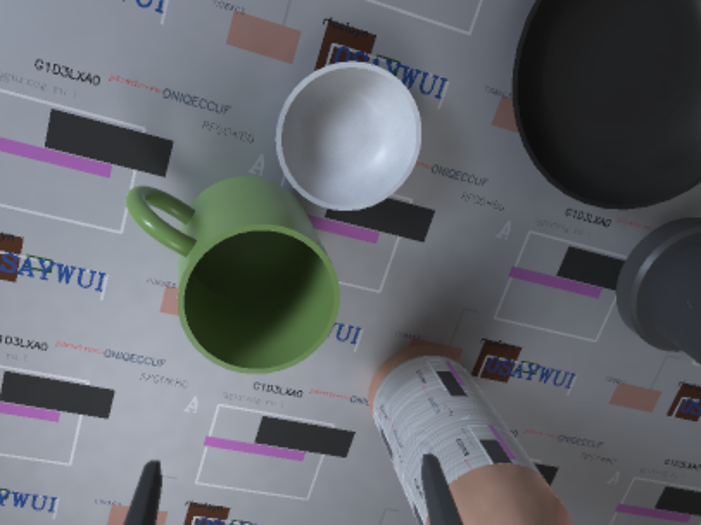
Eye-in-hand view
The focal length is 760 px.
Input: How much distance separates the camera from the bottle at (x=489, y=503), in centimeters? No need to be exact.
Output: 35 centimeters
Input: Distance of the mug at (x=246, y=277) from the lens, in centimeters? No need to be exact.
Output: 45 centimeters
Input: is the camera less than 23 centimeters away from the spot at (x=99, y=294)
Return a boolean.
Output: False
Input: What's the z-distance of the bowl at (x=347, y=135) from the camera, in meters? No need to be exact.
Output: 0.44 meters
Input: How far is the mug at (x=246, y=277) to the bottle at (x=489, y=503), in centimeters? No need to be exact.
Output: 19 centimeters
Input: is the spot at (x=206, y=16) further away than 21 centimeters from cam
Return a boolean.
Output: True
